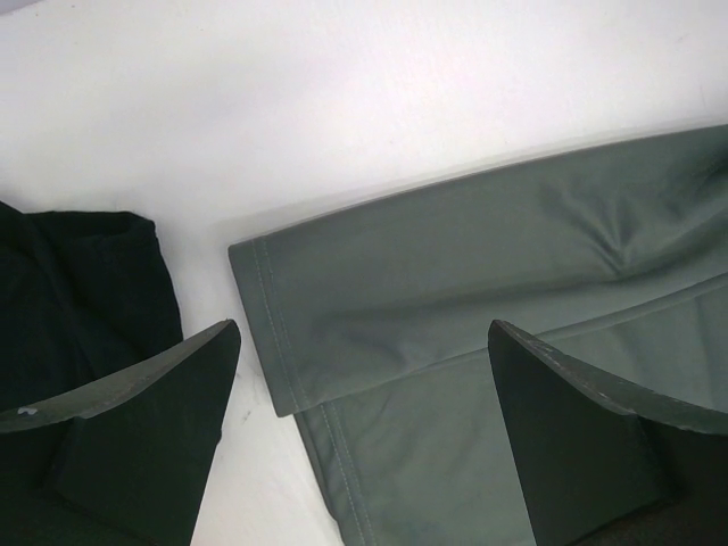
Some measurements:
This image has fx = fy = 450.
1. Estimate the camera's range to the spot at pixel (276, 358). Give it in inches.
10.3 inches
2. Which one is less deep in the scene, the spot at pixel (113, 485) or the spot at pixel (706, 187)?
the spot at pixel (113, 485)
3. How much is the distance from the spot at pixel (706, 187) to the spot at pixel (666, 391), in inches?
5.2 inches
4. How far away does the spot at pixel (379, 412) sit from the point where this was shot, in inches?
10.8 inches
